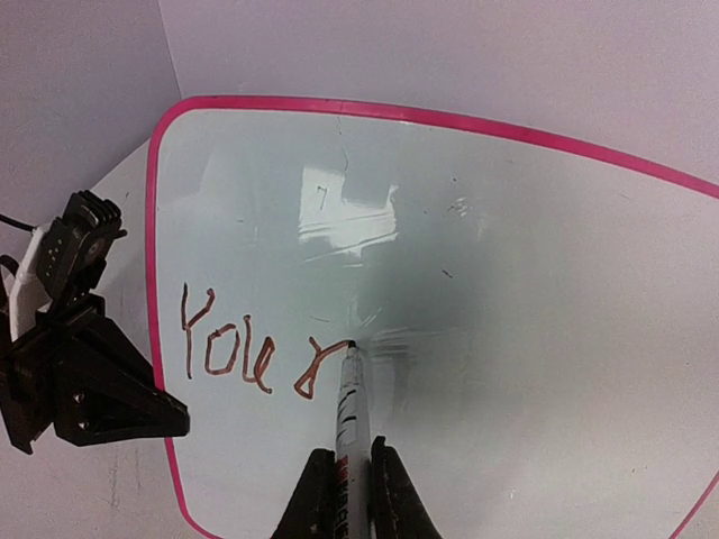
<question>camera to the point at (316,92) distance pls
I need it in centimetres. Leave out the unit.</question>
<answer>55.2</answer>
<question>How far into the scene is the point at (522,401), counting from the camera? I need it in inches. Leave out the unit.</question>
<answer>6.0</answer>
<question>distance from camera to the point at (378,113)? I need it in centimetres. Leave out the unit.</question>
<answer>13.2</answer>
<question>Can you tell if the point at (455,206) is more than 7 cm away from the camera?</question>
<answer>yep</answer>
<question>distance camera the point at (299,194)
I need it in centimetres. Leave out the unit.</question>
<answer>14.5</answer>
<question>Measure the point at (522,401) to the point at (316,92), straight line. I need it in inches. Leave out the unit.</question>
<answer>21.1</answer>
